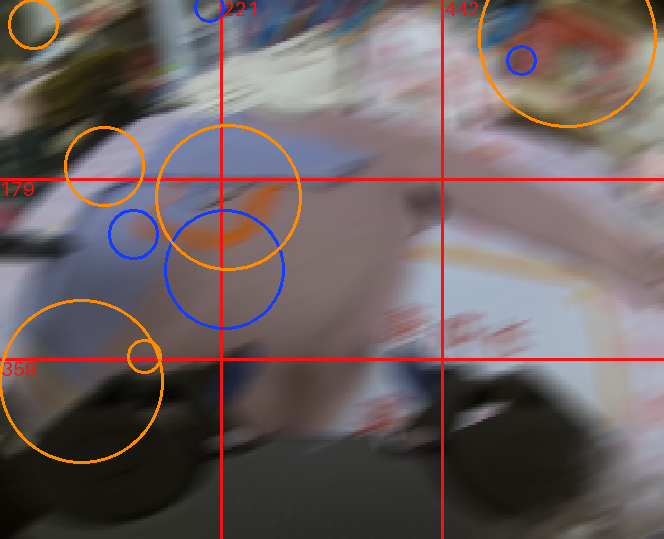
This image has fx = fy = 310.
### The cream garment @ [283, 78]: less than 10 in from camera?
no

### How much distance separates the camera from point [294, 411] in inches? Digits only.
6

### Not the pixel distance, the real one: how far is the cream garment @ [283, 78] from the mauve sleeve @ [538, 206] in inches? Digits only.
17

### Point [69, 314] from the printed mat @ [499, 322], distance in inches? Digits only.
14

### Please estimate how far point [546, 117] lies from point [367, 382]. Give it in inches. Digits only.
20

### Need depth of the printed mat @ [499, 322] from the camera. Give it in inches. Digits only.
7

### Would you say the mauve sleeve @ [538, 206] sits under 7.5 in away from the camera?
no

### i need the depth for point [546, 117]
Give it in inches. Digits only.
14

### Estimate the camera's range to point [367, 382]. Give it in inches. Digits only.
7

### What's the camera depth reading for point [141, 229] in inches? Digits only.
11

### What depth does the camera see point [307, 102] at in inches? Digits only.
17

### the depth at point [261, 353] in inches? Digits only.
7

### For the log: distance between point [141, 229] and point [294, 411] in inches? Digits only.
9

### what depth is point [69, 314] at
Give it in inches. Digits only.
8

